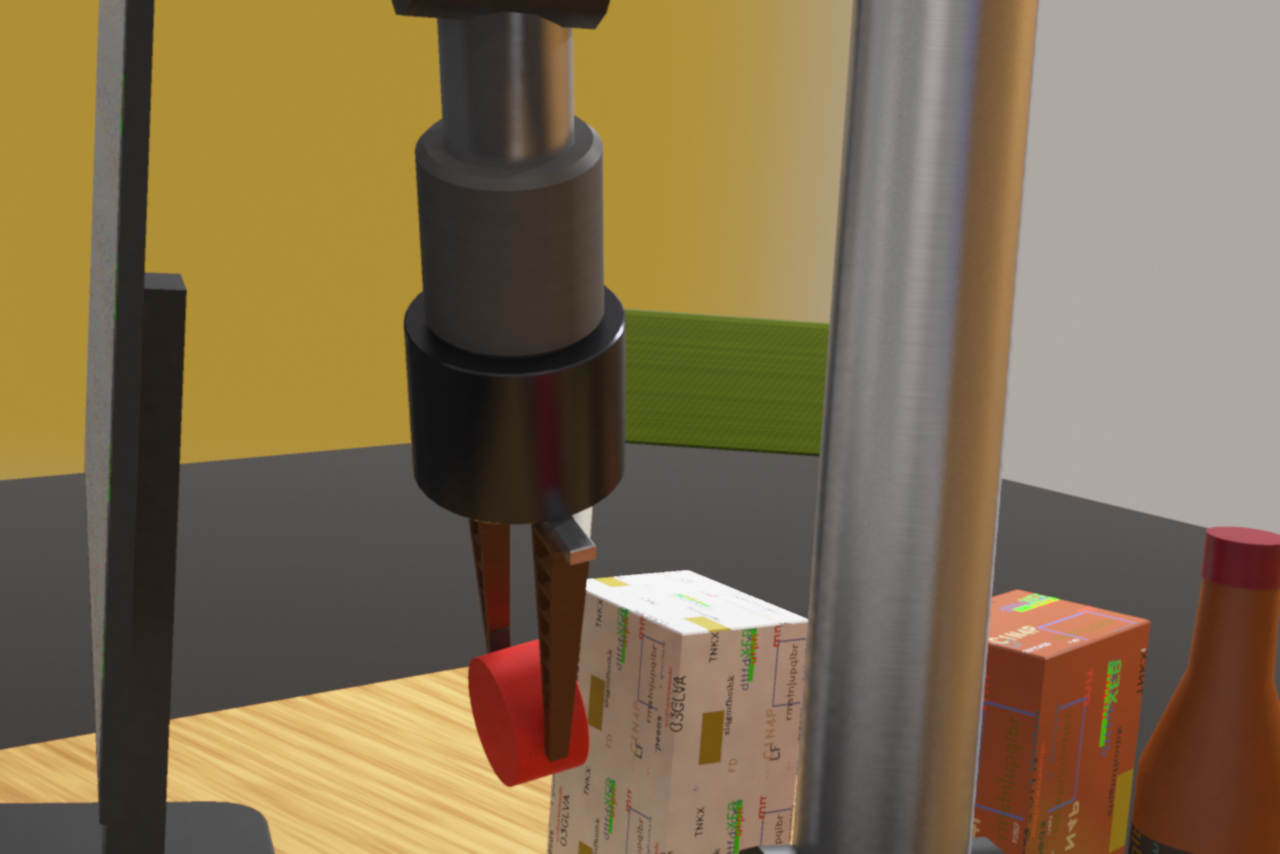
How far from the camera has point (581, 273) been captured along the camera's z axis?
75.8 centimetres

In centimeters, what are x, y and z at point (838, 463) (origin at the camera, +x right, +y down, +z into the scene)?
(4.6, 0.8, 54.2)

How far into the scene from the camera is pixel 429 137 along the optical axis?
0.754 metres

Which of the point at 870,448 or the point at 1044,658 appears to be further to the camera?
the point at 1044,658

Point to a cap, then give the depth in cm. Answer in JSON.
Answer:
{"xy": [519, 716], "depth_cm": 85.7}

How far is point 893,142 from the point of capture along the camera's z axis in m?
0.525

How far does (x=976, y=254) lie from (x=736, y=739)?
1.573ft

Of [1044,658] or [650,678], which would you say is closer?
[1044,658]

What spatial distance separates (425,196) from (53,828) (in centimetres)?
48.6

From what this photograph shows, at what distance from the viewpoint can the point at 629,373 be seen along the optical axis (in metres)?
2.856

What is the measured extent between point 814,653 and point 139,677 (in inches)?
20.23

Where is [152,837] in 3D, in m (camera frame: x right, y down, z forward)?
(-0.210, 0.177, 1.009)

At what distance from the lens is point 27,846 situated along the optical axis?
3.527 ft

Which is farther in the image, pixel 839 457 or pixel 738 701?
pixel 738 701

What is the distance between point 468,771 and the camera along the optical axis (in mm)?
1256

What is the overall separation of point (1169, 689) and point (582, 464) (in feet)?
12.787

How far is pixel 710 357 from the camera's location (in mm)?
2854

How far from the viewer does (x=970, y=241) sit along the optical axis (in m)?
0.526
